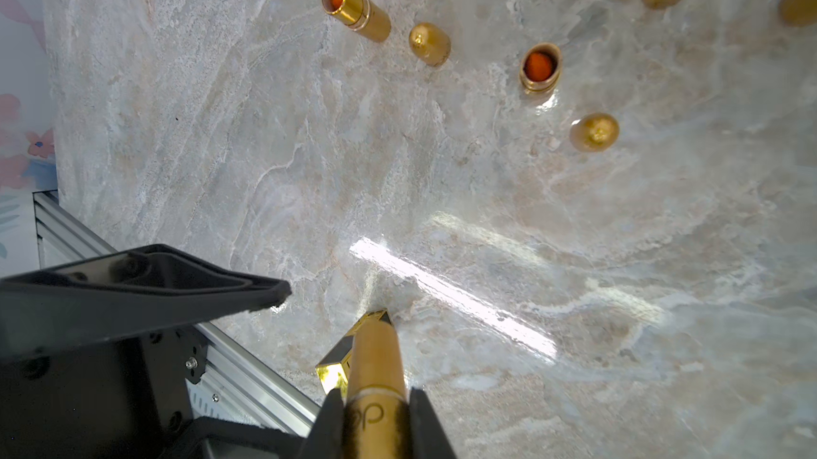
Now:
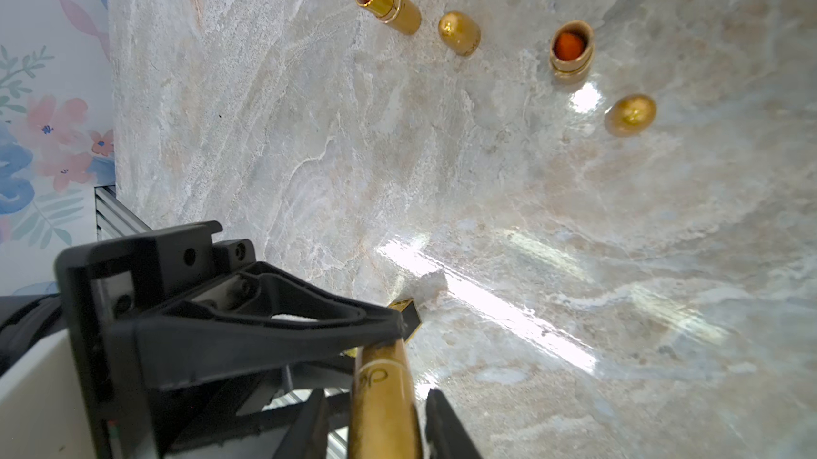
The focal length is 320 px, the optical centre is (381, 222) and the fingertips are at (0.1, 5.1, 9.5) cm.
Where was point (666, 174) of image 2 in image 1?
[625, 188]
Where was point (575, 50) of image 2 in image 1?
[545, 71]
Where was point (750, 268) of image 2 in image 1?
[699, 276]
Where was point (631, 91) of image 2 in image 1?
[594, 108]
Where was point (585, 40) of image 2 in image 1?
[554, 62]
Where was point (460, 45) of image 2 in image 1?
[431, 57]
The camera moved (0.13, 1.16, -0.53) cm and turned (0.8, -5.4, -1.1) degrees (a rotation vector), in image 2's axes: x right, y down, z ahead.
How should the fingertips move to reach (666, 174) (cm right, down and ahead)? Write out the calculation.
Match in image 1: (625, 188)
Lens distortion: small
With the camera's turn undone = (625, 188) rotated by (-0.8, 5.4, 1.1) degrees = (677, 195)
Disparity in y = 195 - 174 = 21 px
Pixels from centre = 195 - 222 = -27 px
Depth = (focal length * move down - pixels from centre * move ahead) / disparity = (320 * 1.16 - (-27) * (-0.53)) / 21 = (371.2 - 14.31) / 21 = 356.89 / 21 = 17.0 cm
Right of the camera ~ 15.2 cm
Down from the camera ~ -2.4 cm
From the fingertips = (right, down, depth) - fingertips = (15.2, -2.4, 17.0) - (0.1, 5.1, 9.5) = (15.1, -7.5, 7.5) cm
Is that point where the fingertips would close? no
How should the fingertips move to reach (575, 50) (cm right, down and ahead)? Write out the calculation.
Match in image 1: (545, 71)
Lens distortion: small
With the camera's turn undone = (545, 71) rotated by (-0.8, 5.4, 1.1) degrees = (587, 72)
Disparity in y = 72 - 50 = 22 px
Pixels from centre = 72 - 222 = -150 px
Depth = (focal length * move down - pixels from centre * move ahead) / disparity = (320 * 1.16 - (-150) * (-0.53)) / 22 = (371.2 - 79.5) / 22 = 291.7 / 22 = 13.3 cm
Right of the camera ~ 8.1 cm
Down from the camera ~ -6.7 cm
From the fingertips = (right, down, depth) - fingertips = (8.1, -6.7, 13.3) - (0.1, 5.1, 9.5) = (8.0, -11.8, 3.8) cm
Is that point where the fingertips would close? no
